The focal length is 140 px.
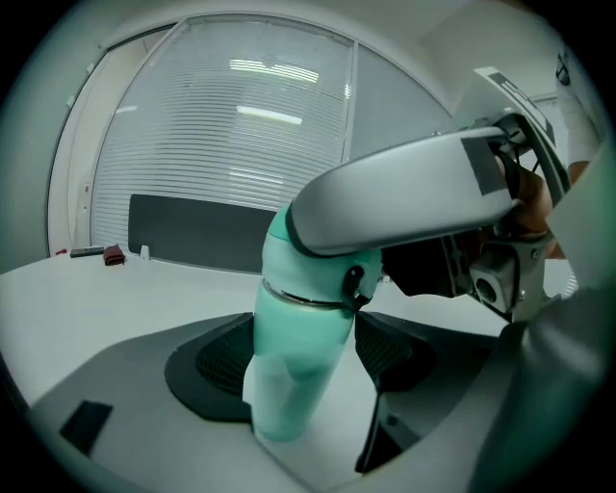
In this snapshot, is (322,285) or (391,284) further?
(391,284)

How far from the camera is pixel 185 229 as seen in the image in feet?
1.455

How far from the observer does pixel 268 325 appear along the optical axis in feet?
0.243

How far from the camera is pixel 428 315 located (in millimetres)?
406

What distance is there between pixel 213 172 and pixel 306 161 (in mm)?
372

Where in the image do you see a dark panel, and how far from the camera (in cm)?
(193, 232), 45.5 cm

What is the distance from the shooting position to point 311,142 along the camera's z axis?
0.544 meters

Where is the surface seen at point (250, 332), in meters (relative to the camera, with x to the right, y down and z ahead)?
(-0.027, 0.043, 0.061)

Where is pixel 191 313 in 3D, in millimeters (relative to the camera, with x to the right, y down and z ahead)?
(-257, 154, 253)

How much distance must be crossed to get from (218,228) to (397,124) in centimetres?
110.2

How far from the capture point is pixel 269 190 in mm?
532

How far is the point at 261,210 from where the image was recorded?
1.691 ft

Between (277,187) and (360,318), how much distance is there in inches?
22.00

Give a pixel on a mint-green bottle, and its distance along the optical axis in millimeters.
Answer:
(299, 357), 73 millimeters

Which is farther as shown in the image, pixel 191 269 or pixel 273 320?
pixel 191 269

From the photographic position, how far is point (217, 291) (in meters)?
0.372

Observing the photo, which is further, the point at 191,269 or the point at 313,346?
the point at 191,269

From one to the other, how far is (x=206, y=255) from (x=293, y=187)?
1.402ft

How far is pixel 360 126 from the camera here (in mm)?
587
